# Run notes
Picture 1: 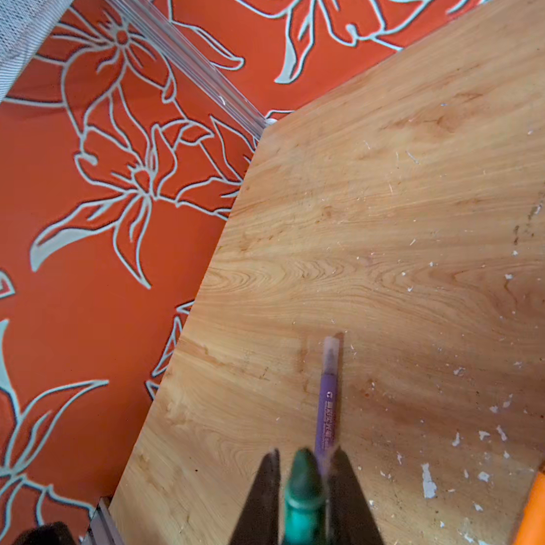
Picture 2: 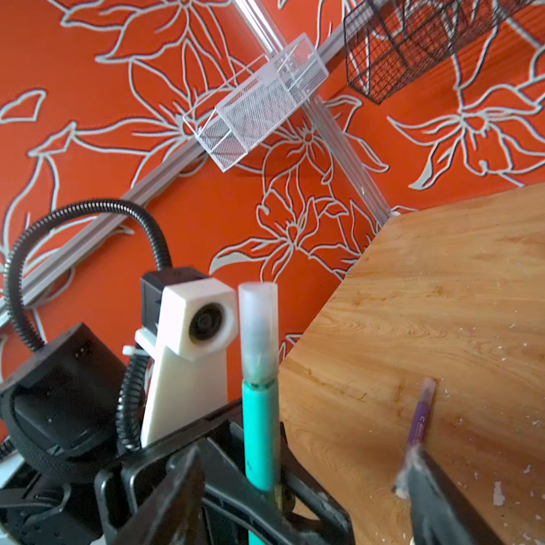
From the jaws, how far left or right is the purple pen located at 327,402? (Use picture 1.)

Estimate: 2.2 cm to the right.

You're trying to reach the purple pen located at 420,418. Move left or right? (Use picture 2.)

From what I can see, right.

